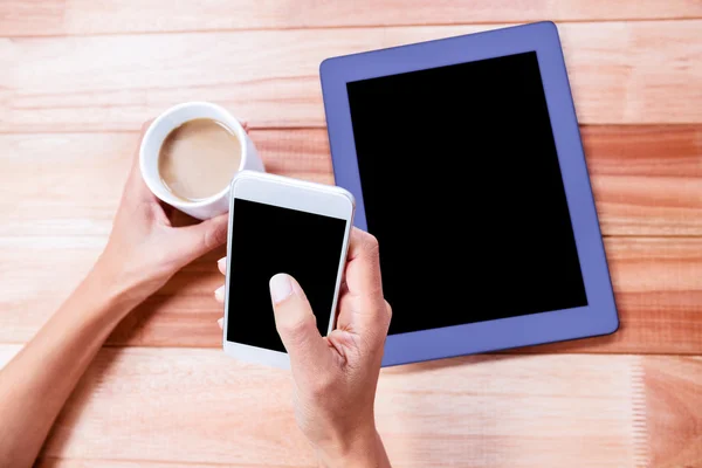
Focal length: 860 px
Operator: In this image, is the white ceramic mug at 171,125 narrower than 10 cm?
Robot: Yes.
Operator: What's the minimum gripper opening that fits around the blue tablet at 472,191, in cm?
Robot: 16.9 cm.
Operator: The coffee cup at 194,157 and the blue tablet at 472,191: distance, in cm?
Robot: 20.1 cm.
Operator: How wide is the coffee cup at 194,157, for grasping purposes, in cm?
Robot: 8.0 cm.
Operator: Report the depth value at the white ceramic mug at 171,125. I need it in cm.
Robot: 58.7 cm.
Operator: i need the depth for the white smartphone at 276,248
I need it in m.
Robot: 0.539 m.
